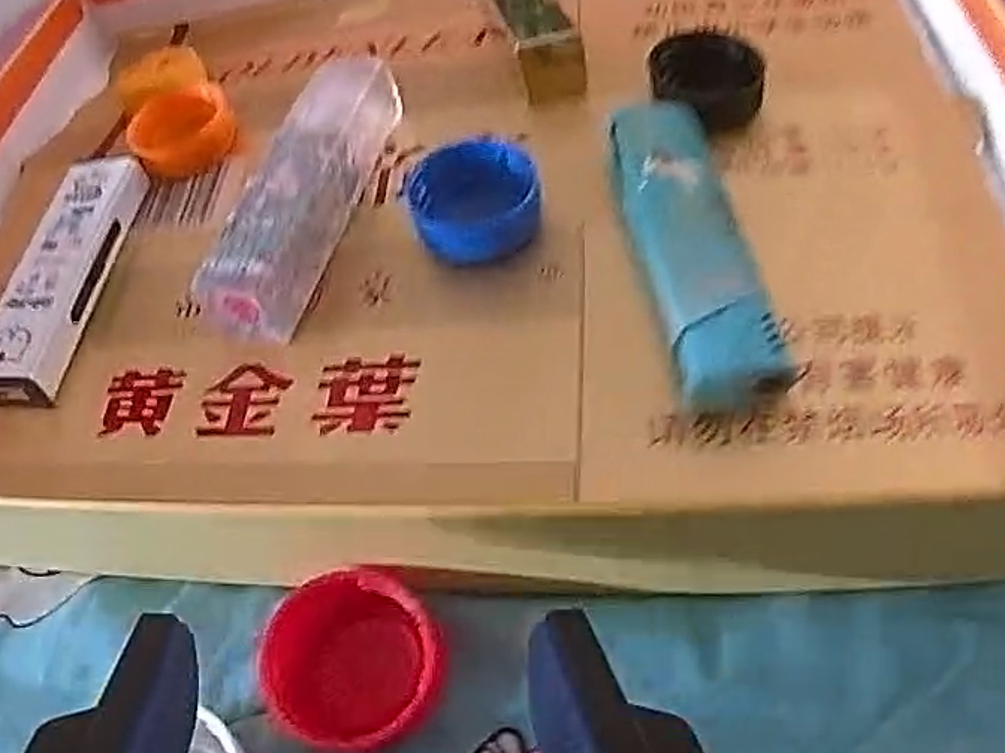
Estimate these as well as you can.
Tapping the red cap @ column 353, row 659 on its left side as the camera sees it: will that move the red cap @ column 353, row 659 away from the black cap @ column 705, row 81?
no
Which sideways nudge to the black cap @ column 705, row 81 is the risky one with the red cap @ column 353, row 659 nearby, left or right from the camera's view?
left
